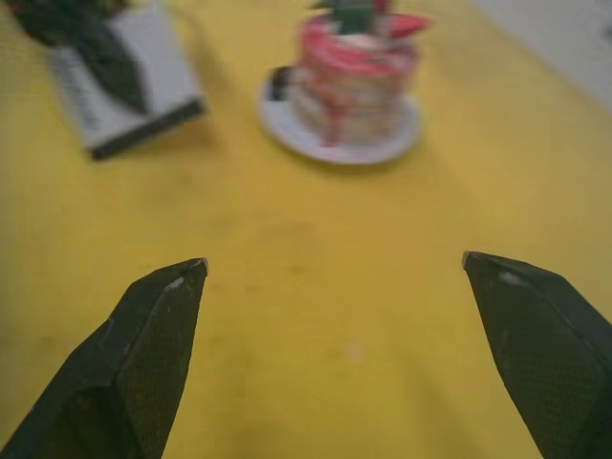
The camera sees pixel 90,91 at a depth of 22.8 centimeters.
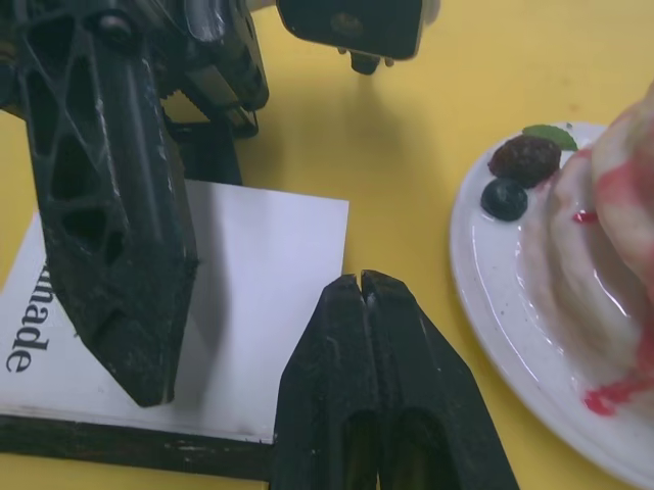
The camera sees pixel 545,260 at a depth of 11.6 centimeters.
